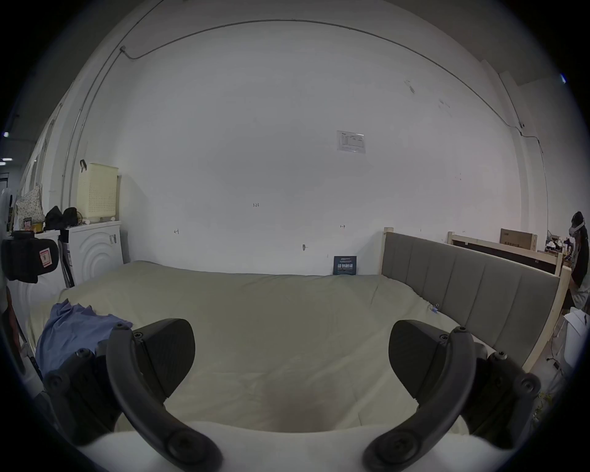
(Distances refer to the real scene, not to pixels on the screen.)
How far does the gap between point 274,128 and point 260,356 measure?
130.7 cm

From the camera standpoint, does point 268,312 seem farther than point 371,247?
No

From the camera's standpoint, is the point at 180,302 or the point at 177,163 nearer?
the point at 180,302

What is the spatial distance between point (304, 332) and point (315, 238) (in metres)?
0.74

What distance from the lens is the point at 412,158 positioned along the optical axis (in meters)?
1.16

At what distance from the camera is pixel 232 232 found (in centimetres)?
116.9

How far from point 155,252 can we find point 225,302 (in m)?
0.97

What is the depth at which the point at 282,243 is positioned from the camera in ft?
3.93

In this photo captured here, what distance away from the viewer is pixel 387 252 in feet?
3.59

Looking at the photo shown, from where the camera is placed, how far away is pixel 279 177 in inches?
45.03

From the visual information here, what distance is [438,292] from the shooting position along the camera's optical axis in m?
0.57

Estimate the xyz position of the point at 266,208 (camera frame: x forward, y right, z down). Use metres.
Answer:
(1.165, -0.194, -0.187)

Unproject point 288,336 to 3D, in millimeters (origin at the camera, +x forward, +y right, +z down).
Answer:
(519, -24, 331)

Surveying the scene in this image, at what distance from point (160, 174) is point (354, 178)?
152.1 cm

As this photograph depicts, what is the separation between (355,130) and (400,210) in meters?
0.71

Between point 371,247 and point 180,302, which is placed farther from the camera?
point 371,247

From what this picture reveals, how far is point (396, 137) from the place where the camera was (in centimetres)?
112.8

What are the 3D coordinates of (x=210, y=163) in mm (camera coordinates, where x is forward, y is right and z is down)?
(1102, -618, -527)

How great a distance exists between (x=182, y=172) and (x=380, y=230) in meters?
1.57

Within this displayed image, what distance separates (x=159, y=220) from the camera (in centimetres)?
112.5

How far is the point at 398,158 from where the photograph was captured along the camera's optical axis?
115.5 centimetres
